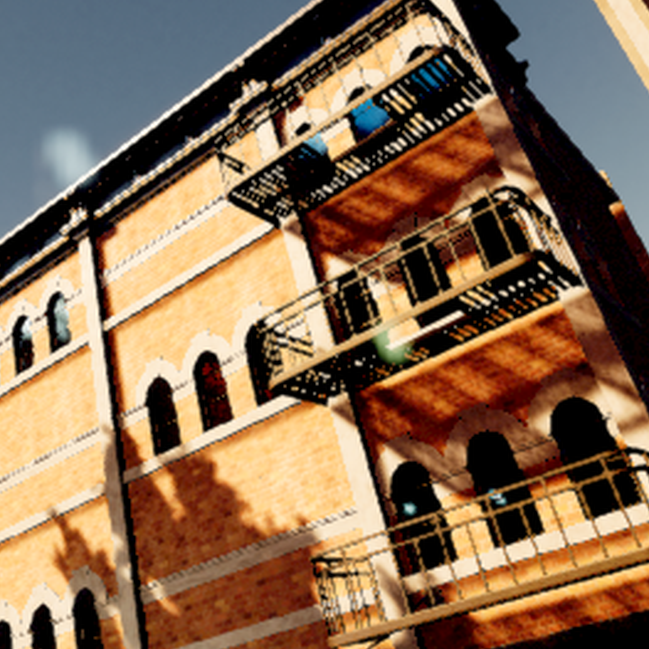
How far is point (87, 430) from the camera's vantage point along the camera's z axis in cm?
1236

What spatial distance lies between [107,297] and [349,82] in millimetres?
5283

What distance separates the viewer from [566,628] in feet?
26.3

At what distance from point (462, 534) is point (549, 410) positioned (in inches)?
62.9

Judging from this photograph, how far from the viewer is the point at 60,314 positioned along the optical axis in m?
13.7

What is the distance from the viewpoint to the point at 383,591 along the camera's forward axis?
8911 millimetres

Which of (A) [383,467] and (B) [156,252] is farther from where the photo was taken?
(B) [156,252]

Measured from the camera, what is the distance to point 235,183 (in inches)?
384

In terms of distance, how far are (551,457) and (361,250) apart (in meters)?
3.45

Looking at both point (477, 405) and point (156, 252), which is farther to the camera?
point (156, 252)

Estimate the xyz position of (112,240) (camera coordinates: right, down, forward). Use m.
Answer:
(-3.65, -1.45, 13.06)

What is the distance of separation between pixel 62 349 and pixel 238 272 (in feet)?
12.4

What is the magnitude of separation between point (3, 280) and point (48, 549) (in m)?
5.06

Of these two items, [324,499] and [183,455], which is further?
[183,455]

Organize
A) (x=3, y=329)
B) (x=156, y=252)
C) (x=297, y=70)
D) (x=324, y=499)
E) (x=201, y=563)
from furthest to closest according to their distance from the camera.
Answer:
(x=3, y=329) > (x=156, y=252) > (x=297, y=70) > (x=201, y=563) > (x=324, y=499)

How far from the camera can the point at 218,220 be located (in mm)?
11761

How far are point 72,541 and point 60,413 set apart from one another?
6.82ft

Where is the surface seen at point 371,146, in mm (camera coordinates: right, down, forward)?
(593, -2451, 10691)

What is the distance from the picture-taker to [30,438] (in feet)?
43.0

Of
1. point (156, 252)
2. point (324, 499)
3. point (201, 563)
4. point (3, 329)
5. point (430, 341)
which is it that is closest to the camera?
point (430, 341)

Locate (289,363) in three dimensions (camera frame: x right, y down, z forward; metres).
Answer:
(-0.50, 0.48, 10.45)

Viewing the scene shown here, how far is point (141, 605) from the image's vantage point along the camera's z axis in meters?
10.9

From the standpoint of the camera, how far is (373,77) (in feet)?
35.0
